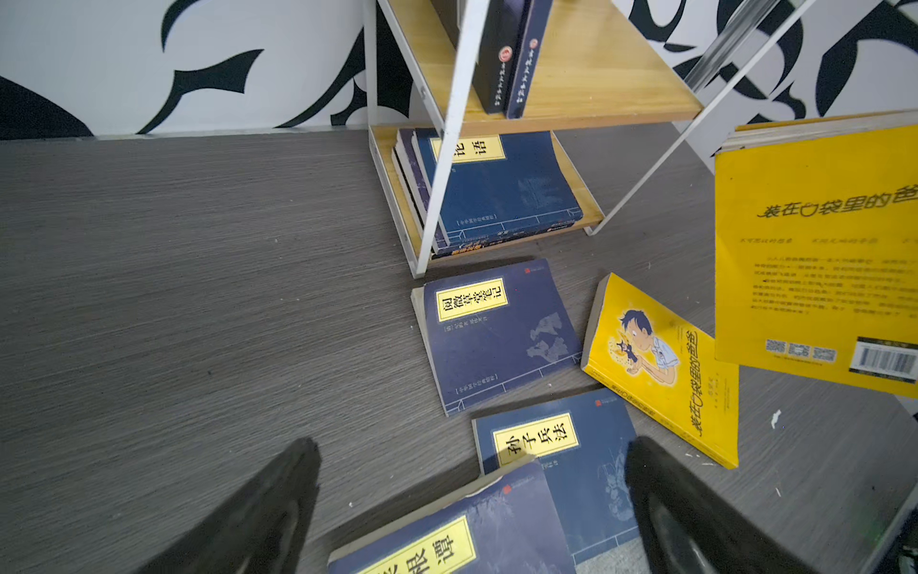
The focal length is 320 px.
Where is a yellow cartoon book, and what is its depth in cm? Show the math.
Location: (648, 353)
Edges: (590, 315), (737, 415)
Apparent size = √((737 - 590)² + (415 - 315)²) = 178 px
Physical size ≈ 21.3 cm
Depth = focal length · physical size / apparent size = 320 · 21.3 / 178 = 38.3 cm
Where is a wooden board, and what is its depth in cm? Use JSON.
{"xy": [604, 80], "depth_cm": 29.2}
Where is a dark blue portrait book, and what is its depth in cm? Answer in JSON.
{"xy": [492, 527], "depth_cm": 27.0}
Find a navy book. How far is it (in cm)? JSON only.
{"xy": [498, 336], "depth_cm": 36.5}
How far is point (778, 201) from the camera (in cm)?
26.3
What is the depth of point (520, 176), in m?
0.394
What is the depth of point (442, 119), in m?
0.205
